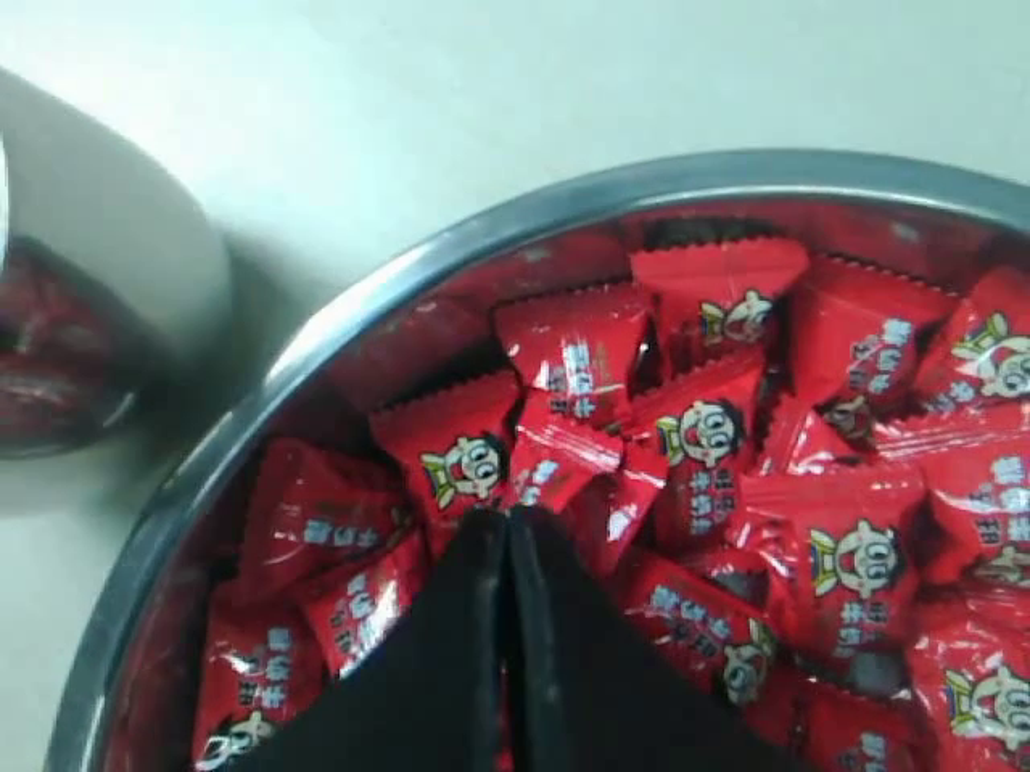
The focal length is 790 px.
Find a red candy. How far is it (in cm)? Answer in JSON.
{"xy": [573, 341], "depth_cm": 14.5}
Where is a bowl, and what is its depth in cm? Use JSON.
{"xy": [409, 330], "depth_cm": 13.9}
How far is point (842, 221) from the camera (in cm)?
13.3
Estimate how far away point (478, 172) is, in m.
0.174
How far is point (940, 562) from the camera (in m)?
0.133
